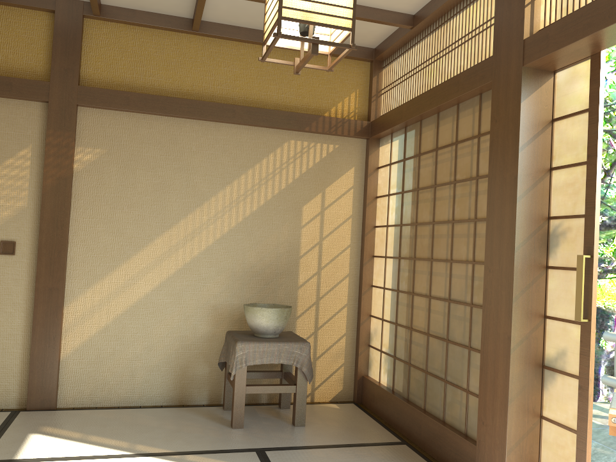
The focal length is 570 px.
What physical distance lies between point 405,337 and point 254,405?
52.0 inches

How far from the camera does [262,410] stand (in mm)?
4345

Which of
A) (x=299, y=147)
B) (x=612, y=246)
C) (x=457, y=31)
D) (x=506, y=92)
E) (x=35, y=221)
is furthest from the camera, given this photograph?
(x=612, y=246)

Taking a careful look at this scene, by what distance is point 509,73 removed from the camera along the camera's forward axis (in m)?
2.94

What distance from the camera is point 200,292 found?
14.7 ft

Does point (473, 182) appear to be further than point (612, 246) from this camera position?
No

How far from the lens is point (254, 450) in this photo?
11.4 ft

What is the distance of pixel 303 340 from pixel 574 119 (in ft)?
7.60

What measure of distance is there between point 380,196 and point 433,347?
4.81ft

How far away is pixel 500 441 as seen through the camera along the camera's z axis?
2.82 metres

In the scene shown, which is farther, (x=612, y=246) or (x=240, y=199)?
(x=612, y=246)

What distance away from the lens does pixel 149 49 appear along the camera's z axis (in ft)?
14.4

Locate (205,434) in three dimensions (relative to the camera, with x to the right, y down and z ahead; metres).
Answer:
(-0.67, 1.33, 3.73)

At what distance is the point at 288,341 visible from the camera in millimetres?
4009

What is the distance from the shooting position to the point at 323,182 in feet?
15.6

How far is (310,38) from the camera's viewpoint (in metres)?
1.61

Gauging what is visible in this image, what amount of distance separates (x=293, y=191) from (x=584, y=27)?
266 centimetres

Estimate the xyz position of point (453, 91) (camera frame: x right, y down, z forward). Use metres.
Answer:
(0.90, -0.86, 3.49)

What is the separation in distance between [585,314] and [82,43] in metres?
3.84

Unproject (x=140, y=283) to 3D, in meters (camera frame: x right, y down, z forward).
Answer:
(-1.28, 0.40, 4.35)

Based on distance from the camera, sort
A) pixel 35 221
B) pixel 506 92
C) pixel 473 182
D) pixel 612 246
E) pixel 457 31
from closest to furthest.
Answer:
pixel 506 92 → pixel 473 182 → pixel 457 31 → pixel 35 221 → pixel 612 246

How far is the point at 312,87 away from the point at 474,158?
1.84m
